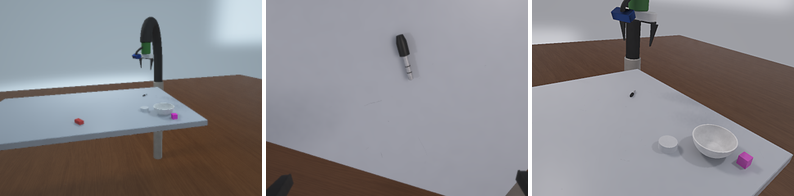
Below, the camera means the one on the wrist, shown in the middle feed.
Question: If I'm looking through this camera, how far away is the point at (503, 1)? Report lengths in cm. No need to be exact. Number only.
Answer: 26

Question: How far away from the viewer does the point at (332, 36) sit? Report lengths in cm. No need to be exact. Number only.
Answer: 27

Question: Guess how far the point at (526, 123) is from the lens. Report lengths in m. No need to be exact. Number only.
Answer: 0.32

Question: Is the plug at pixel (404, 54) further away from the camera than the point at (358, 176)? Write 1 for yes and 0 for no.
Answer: 0

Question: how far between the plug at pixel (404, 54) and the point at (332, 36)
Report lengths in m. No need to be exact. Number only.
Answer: 0.08

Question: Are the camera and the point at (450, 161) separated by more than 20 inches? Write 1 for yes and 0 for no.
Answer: 0

